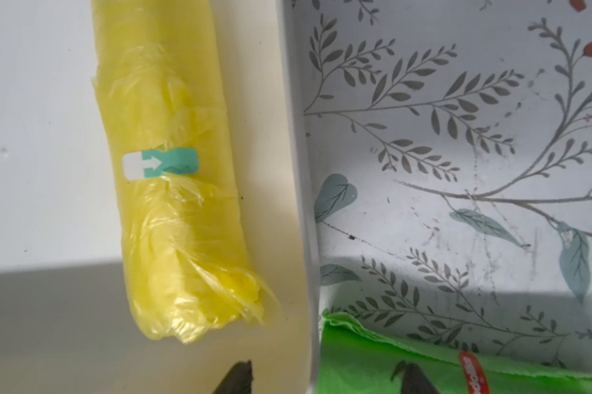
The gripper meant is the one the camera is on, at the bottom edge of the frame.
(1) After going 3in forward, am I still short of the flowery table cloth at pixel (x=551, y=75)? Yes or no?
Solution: yes
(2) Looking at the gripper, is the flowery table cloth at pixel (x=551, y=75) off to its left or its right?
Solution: right
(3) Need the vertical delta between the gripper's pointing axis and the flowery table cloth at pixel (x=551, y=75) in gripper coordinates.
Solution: 2.7in up
